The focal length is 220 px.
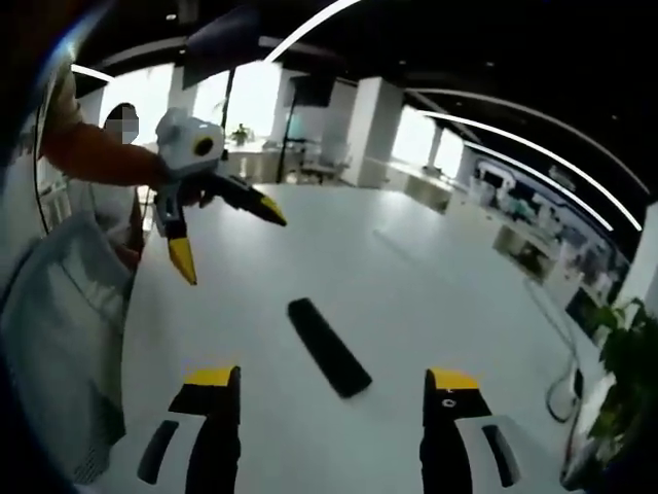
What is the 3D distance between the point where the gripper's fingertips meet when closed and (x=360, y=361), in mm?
140

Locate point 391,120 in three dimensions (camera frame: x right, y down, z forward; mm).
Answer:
(1110, -2614, 3250)

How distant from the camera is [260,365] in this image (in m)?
0.217

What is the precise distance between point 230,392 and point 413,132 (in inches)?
199.00

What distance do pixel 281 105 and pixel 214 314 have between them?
3.664 meters

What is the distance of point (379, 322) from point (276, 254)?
0.227 m

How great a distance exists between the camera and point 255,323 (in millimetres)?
265

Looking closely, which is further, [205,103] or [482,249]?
[205,103]

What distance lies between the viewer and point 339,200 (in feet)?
2.550

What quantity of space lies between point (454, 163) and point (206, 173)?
5.580 meters

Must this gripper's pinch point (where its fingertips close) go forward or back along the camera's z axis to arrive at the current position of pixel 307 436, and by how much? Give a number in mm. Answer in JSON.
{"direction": "forward", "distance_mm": 33}

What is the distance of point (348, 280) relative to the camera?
38.4cm

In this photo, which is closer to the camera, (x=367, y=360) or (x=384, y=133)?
(x=367, y=360)

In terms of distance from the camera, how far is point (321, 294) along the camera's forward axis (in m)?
0.339

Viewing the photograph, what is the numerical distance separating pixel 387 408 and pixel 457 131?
5.889m

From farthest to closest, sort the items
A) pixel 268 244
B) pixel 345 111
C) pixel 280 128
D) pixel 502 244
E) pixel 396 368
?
1. pixel 345 111
2. pixel 280 128
3. pixel 502 244
4. pixel 268 244
5. pixel 396 368

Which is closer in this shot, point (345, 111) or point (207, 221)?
point (207, 221)

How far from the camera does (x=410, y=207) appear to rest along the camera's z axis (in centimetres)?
94.1

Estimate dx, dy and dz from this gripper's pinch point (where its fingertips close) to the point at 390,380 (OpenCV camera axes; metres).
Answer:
(0.061, 0.085, 0.103)

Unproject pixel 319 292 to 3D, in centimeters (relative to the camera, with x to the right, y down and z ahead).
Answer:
(-1.7, 4.5, 34.1)

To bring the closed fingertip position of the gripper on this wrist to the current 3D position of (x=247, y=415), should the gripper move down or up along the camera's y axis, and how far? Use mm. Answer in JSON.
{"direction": "down", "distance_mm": 93}

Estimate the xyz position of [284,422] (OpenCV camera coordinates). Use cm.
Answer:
(-4.5, 15.5, 16.9)

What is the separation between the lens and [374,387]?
22.0 cm

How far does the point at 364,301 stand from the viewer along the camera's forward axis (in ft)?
1.135

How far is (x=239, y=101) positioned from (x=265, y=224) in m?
3.332

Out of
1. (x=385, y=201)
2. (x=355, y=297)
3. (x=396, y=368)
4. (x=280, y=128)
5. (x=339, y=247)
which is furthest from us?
(x=280, y=128)

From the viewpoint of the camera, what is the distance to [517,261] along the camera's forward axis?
239.1cm
